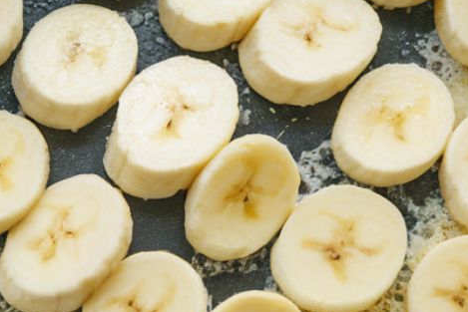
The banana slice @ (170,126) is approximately 29 mm in width.
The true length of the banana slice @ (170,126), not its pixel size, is 41 mm.
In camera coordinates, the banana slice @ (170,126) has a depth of 504 mm.
